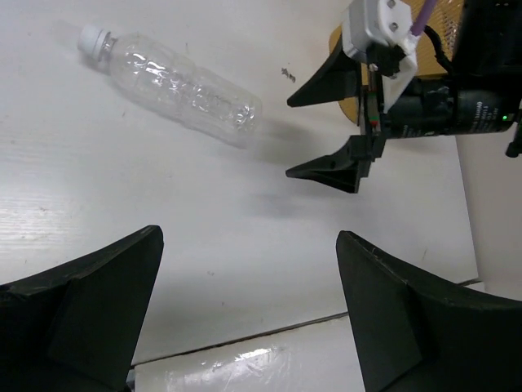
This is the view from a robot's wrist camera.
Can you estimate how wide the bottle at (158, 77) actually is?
8.0 centimeters
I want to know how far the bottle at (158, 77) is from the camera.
37.8 centimeters
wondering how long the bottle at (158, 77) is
23.0 centimeters
